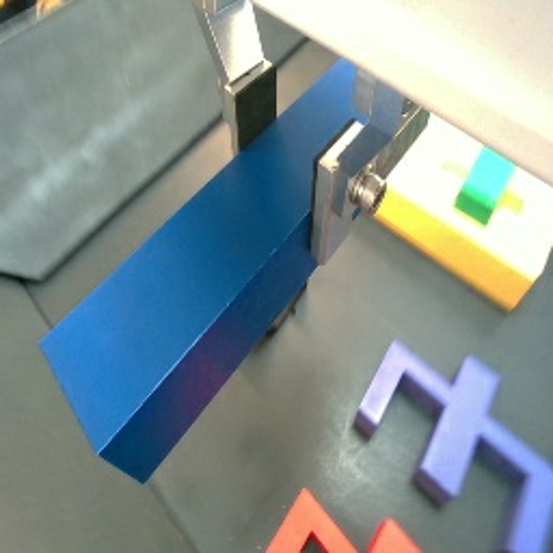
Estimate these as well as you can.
Query: What's the camera-distance offset of point (70,413) beyond point (154,322)? Measure in inches. Number only.
Result: 8.8
Query: depth of point (413,379) relative to point (335,115), how much more
Measure in inches. Number only.
Result: 7.1
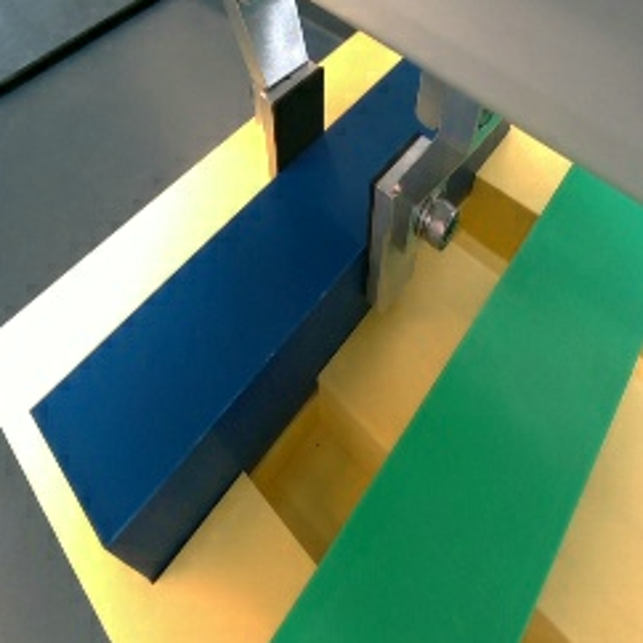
Query: What's the camera-distance offset of point (86,126) beyond point (322,367)? Measure in inches. Number only.
Result: 6.1
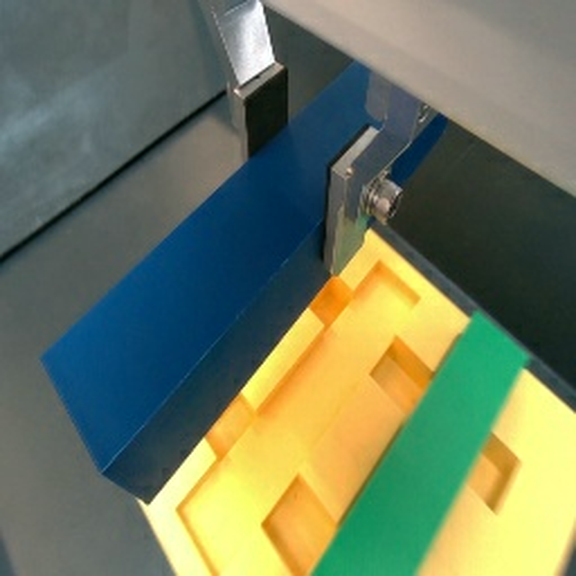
Query: What's the camera-distance offset of point (118,68) beyond point (172,309)? Measure in inches. Number only.
Result: 11.2
